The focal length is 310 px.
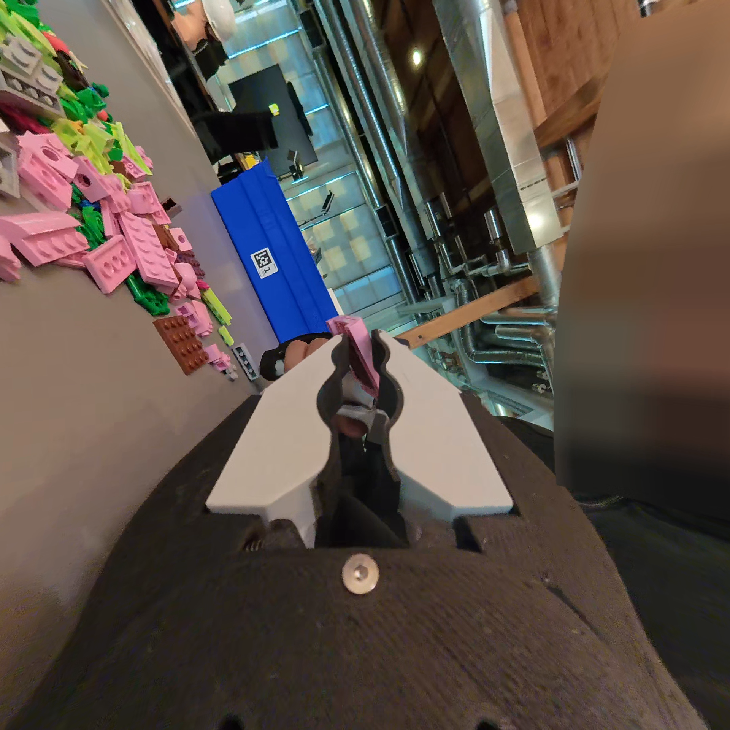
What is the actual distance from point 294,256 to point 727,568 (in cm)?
52.3

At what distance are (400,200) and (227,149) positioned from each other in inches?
136.71

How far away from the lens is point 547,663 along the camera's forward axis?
0.04 meters

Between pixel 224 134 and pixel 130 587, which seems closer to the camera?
pixel 130 587

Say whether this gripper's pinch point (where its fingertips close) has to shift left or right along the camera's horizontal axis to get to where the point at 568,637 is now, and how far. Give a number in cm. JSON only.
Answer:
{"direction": "right", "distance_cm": 2.9}

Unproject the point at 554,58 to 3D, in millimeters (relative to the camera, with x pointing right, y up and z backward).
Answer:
(1561, 2523, -2523)

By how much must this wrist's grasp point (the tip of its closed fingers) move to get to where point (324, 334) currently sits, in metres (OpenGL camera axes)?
(-0.039, 0.014, -0.137)

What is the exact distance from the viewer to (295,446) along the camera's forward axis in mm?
78

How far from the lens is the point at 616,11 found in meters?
2.04

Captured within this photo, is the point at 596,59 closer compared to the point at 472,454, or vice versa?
the point at 472,454

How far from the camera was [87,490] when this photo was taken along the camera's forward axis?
8.9 centimetres

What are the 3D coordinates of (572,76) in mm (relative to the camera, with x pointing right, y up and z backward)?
(1656, 2300, -2446)

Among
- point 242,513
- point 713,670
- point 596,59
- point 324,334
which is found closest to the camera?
point 242,513

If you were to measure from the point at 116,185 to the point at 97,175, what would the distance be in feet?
0.06

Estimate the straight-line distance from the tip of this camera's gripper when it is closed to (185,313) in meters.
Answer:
0.12

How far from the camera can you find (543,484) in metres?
0.07

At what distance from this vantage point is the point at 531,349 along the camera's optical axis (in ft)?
11.03

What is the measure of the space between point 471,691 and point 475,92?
342.1 cm

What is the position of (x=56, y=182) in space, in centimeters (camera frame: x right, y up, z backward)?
(-12.1, 7.2, -12.1)

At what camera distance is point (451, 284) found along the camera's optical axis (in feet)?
14.02

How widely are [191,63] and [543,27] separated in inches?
109.57

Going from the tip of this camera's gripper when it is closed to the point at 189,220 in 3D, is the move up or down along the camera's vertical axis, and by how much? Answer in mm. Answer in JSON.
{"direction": "up", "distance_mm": 130}

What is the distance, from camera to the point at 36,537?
0.239 feet

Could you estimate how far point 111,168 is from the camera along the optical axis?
16.4cm

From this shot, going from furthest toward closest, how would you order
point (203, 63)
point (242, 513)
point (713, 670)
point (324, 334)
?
1. point (203, 63)
2. point (324, 334)
3. point (713, 670)
4. point (242, 513)

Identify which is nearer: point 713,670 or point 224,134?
point 713,670
